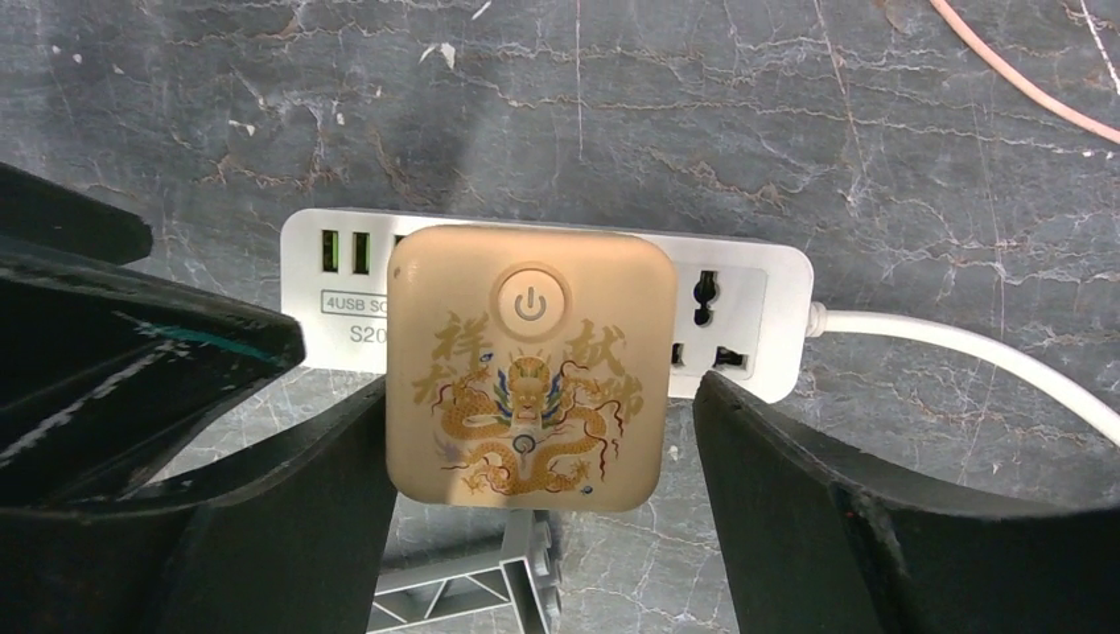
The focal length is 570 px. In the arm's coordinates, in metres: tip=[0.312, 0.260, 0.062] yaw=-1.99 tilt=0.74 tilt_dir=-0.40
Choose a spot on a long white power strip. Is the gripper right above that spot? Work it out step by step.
Long white power strip: pixel (748, 278)
Spot straight below the gripper: (551, 383)
Gap right in the picture: about 0.058 m
Gap up in the picture: about 0.026 m
Picture right, in the arm's axes = (cos(yaw), sin(yaw)) = (cos(-1.99), sin(-1.99)) = (-0.407, -0.913)
Picture up, in the arm's axes = (-sin(yaw), cos(yaw)) = (0.913, -0.407)
Move = gap right * picture right + gap up * picture up = 0.058 * (-0.407, -0.913) + 0.026 * (0.913, -0.407) = (0.000, -0.064) m
Goal = tip + move = (0.312, 0.260) + (0.000, -0.064) = (0.312, 0.196) m
Length of the move = sqrt(0.000^2 + (-0.064)^2) = 0.064 m
Lined up (within 0.02 m)? 0.064 >= 0.02, so no
